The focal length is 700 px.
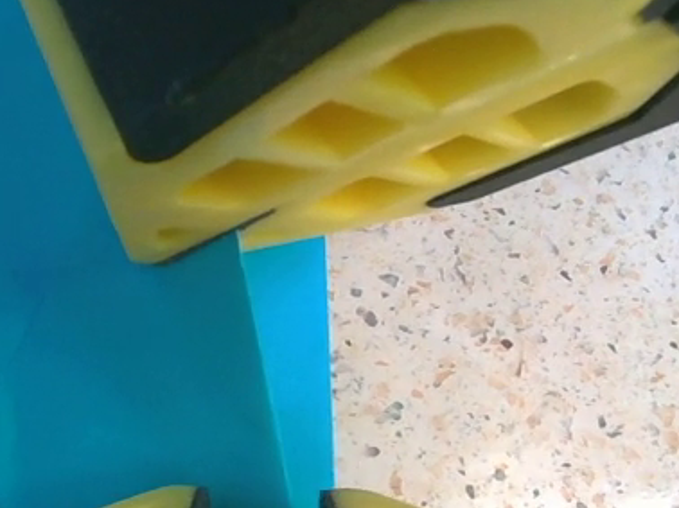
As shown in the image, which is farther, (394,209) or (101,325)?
(101,325)

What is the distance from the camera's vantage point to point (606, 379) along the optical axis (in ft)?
0.467

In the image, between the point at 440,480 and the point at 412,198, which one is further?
the point at 440,480

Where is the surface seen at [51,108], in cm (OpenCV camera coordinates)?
(-5.8, -2.9, 13.5)

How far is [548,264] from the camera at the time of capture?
0.499ft

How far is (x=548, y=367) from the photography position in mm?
141

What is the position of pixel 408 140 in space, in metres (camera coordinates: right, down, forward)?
(0.006, -0.010, 0.065)

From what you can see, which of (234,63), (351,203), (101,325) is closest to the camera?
(234,63)

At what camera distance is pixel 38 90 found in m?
0.135

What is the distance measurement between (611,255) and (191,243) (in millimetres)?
106

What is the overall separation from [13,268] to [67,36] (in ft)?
0.257

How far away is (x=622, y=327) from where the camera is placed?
14.9cm

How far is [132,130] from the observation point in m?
0.051

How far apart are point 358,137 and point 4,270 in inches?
3.49

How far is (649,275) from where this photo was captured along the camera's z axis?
15.6 centimetres

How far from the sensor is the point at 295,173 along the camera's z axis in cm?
6.8

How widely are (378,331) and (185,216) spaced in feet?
0.237

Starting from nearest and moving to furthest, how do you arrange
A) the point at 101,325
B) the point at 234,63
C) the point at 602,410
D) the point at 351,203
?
the point at 234,63 → the point at 351,203 → the point at 101,325 → the point at 602,410

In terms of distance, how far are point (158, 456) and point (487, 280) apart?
75 millimetres

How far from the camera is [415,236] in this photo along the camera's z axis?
149 mm

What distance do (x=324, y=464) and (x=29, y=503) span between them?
49 millimetres

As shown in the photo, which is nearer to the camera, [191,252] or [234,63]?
[234,63]

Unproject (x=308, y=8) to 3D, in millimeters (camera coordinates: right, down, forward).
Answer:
(-2, -14, 40)
